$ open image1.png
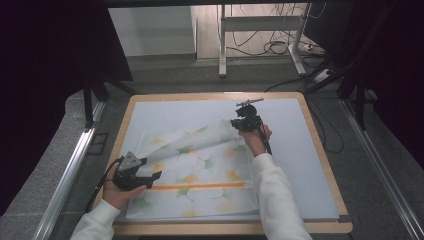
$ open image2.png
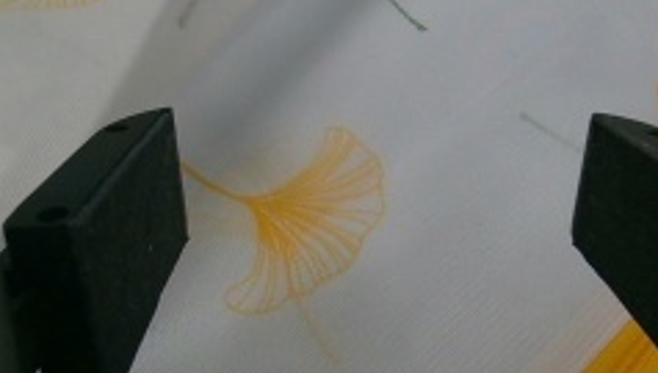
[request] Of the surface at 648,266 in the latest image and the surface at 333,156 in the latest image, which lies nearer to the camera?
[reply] The surface at 648,266 in the latest image is in front.
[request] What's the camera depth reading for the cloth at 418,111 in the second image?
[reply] Somewhere near 0.165 metres.
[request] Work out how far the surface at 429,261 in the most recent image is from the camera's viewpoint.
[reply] 0.143 metres or so.
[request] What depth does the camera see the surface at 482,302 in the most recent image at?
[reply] Looks like 0.137 metres.
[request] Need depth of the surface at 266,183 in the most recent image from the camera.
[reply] I'd say 0.155 metres.
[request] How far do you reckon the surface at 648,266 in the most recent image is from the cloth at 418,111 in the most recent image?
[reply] Looks like 0.087 metres.
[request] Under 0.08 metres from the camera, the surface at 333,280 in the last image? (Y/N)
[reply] N
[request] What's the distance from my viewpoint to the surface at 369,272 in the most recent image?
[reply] The depth is 0.142 metres.
